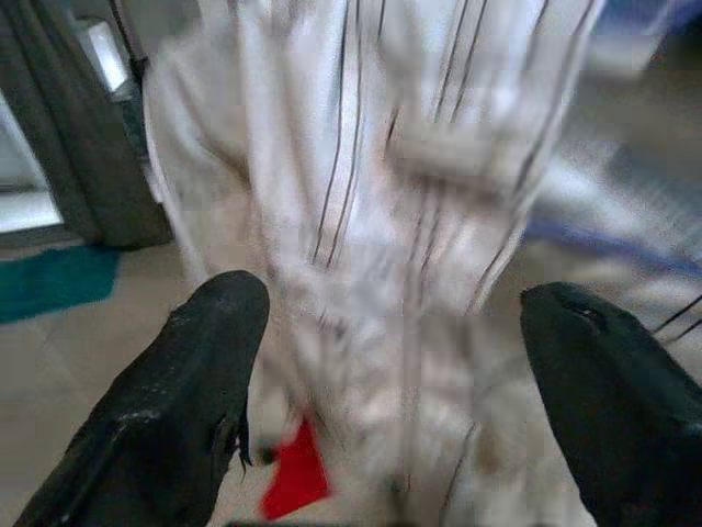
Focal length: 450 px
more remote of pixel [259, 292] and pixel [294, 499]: pixel [294, 499]
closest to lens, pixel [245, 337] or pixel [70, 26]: pixel [245, 337]
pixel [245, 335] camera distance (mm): 85
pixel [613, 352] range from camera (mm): 70
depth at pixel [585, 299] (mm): 84
